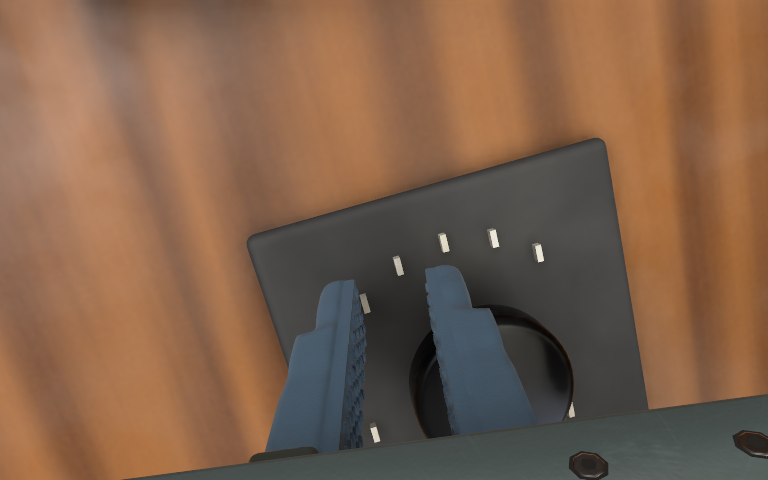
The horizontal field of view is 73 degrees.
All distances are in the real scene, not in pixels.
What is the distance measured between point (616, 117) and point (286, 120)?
0.116 meters

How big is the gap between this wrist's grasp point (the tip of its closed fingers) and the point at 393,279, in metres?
0.018

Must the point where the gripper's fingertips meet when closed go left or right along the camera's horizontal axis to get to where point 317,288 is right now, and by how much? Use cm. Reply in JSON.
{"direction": "left", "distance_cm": 2.6}

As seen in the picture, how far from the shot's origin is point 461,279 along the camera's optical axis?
148 millimetres

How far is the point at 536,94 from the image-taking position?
0.180 meters

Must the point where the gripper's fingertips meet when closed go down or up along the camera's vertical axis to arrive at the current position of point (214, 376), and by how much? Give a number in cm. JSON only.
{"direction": "down", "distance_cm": 3.0}

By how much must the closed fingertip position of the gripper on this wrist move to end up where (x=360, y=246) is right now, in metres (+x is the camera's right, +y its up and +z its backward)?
(-0.011, 0.017, -0.014)

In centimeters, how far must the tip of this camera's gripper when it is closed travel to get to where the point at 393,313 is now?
2.1

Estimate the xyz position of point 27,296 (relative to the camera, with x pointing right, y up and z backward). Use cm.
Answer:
(-12.0, -1.9, -17.4)

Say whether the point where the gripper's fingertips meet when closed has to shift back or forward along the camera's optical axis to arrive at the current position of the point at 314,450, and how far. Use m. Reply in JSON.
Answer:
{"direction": "back", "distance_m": 0.074}

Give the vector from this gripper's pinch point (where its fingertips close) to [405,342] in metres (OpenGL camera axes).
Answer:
(0.004, -0.018, -0.023)

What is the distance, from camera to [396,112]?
175 millimetres

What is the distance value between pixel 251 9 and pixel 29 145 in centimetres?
8.3

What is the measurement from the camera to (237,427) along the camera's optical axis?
0.631ft

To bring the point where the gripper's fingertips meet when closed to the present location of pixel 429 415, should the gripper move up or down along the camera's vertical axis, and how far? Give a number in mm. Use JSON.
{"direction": "down", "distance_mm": 35}

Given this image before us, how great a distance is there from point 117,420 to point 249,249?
8.1cm

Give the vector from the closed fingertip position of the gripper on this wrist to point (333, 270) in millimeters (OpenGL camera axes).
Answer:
(-21, 9, -14)

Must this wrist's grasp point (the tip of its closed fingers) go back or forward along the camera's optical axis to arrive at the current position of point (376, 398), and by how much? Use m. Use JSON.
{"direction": "forward", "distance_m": 0.026}

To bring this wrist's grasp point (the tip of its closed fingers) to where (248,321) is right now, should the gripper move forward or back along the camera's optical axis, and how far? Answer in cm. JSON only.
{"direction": "forward", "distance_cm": 2.2}

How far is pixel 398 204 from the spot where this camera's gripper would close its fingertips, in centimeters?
3.4
